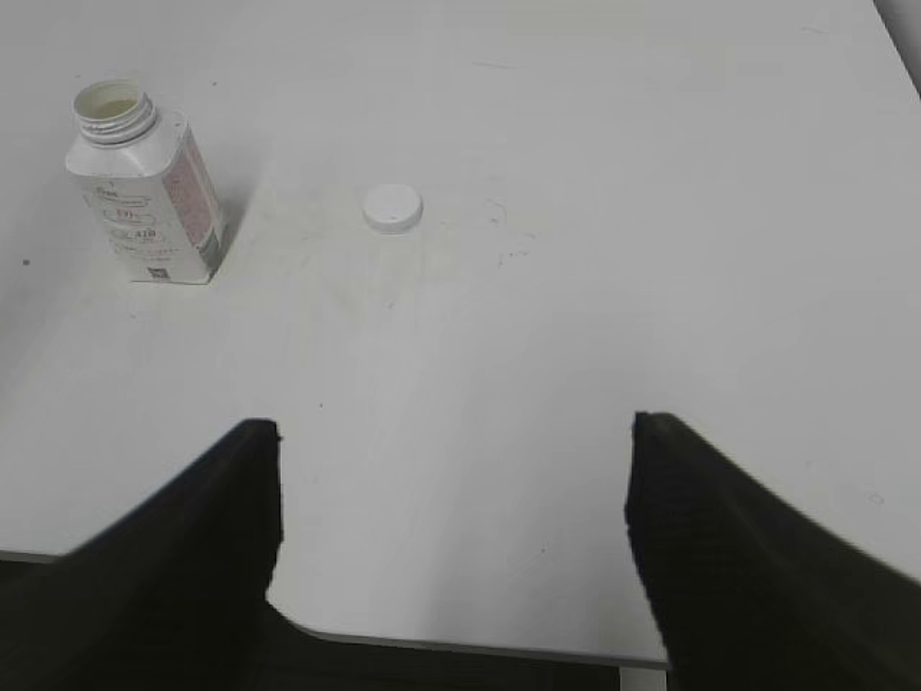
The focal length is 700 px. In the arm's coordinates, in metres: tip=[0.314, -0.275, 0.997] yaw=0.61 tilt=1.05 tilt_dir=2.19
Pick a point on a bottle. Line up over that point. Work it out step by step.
Bottle: at (135, 164)
Spot straight below the gripper: (463, 687)
Offset right in the picture: about -0.165 m
Offset up in the picture: about 0.236 m
Picture right, in the arm's axes = (cos(yaw), sin(yaw)) = (cos(0.61), sin(0.61)) = (0.820, 0.573)
Picture up, in the arm's axes = (-sin(yaw), cos(yaw)) = (-0.573, 0.820)
Move = offset right * picture right + offset up * picture up = -0.165 * (0.820, 0.573) + 0.236 * (-0.573, 0.820) = (-0.271, 0.099) m
Target = tip + move = (0.314, -0.275) + (-0.271, 0.099) = (0.043, -0.176) m
Distance to move = sqrt((-0.271)^2 + 0.099^2) = 0.289 m
Lined up already (within 0.02 m)? 0.289 >= 0.02, so no
